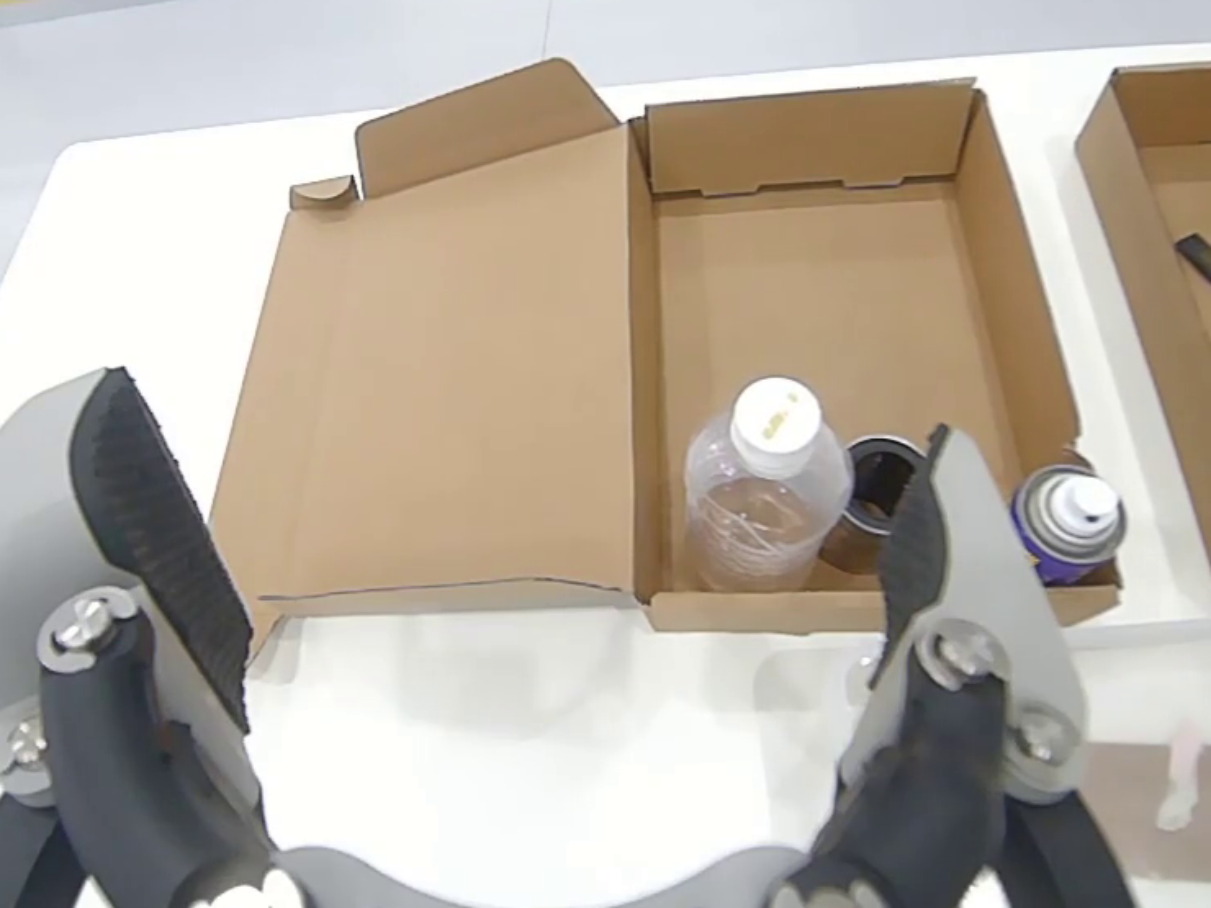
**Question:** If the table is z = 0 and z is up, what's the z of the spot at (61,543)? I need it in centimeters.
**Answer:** It's 36.2 centimeters up.

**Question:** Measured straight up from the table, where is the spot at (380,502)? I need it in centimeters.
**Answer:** Its height is 3.0 centimeters.

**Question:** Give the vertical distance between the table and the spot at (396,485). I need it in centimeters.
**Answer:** It's 3.2 centimeters up.

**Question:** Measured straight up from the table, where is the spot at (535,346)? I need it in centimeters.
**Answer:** It's 5.2 centimeters up.

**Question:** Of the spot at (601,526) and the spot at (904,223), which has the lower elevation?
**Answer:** It's the spot at (904,223).

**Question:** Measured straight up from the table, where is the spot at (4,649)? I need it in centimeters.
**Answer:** It's 35.8 centimeters up.

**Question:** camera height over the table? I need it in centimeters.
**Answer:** It's 43.6 centimeters up.

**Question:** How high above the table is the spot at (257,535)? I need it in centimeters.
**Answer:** Its height is 1.8 centimeters.

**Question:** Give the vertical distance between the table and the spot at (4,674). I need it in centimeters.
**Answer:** It's 35.6 centimeters up.

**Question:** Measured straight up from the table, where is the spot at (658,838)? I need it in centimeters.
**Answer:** It's 0.0 centimeters up.

